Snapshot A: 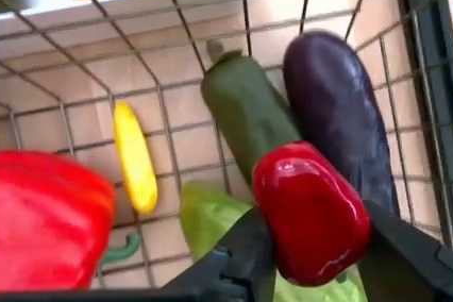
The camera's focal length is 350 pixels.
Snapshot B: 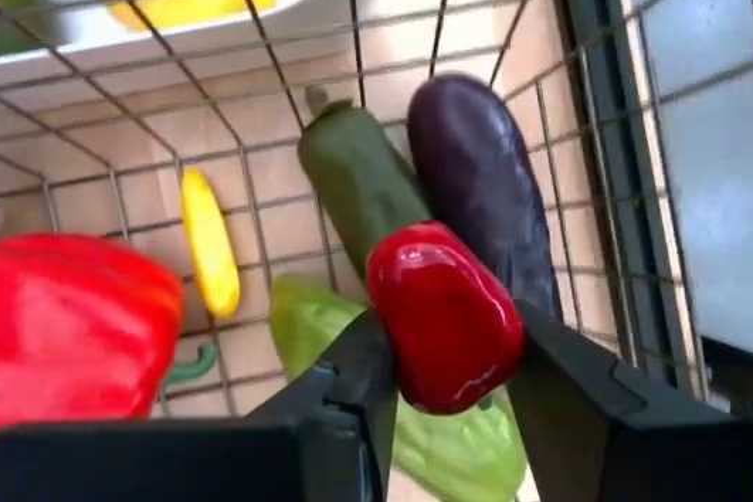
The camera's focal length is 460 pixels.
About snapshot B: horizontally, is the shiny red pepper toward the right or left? Left.
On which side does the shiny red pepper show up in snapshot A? Left.
